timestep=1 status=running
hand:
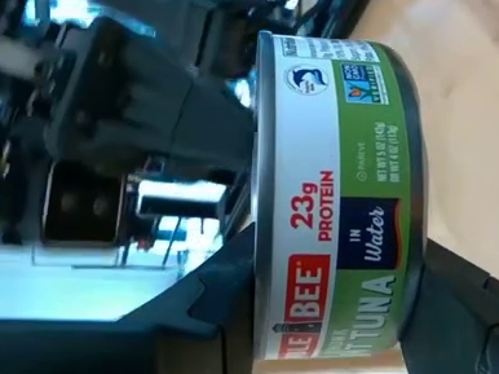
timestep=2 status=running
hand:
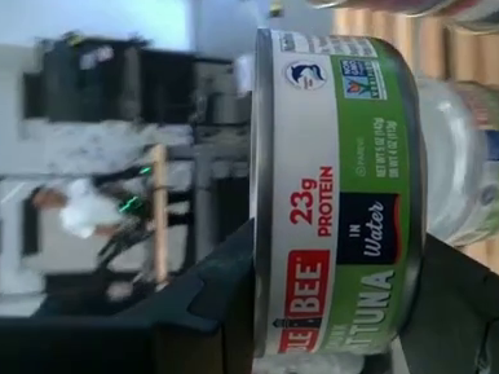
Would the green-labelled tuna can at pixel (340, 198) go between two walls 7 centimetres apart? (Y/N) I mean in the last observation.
Y
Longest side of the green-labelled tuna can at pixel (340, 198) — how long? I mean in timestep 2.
Approximately 7.1 centimetres.
